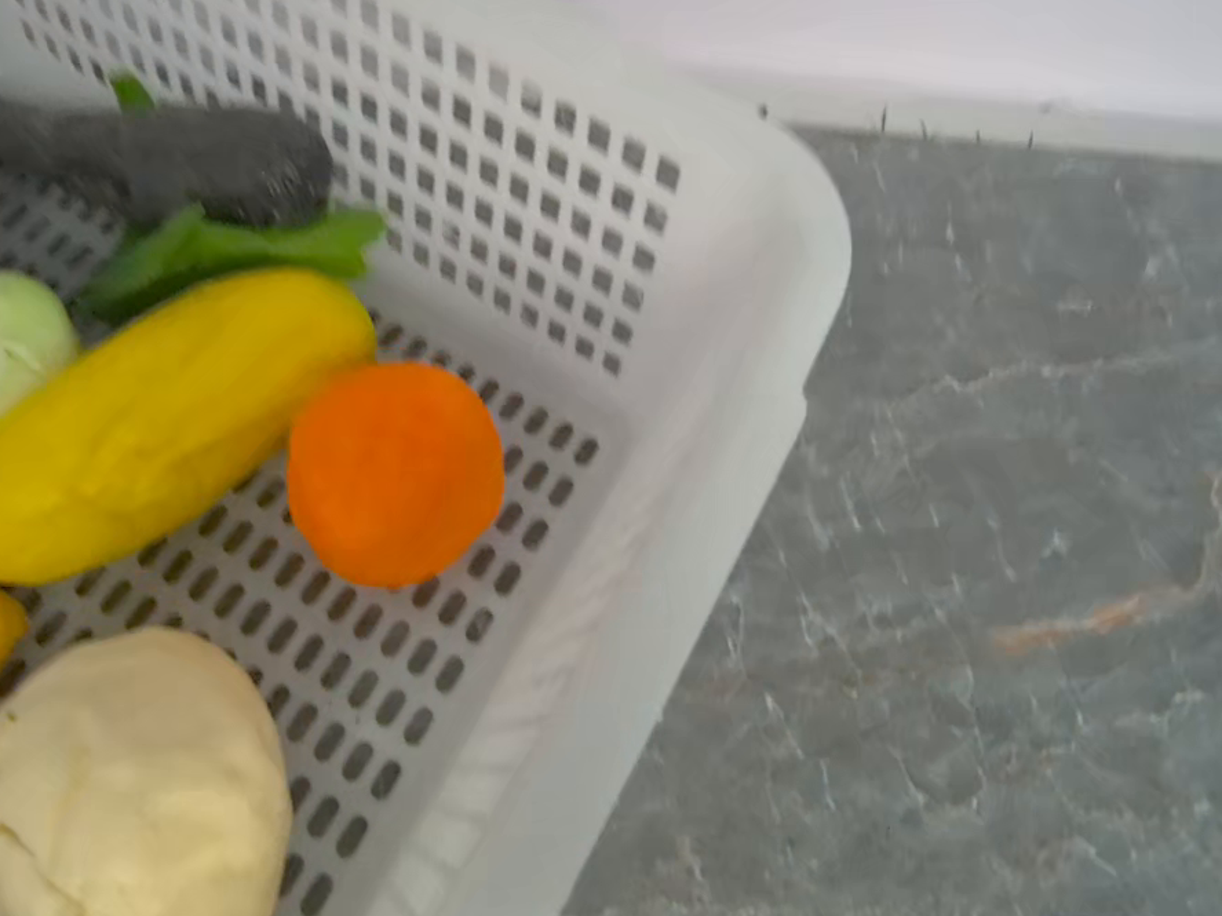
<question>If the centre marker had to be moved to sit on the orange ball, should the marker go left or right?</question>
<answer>Left</answer>
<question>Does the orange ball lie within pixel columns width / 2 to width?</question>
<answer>No</answer>
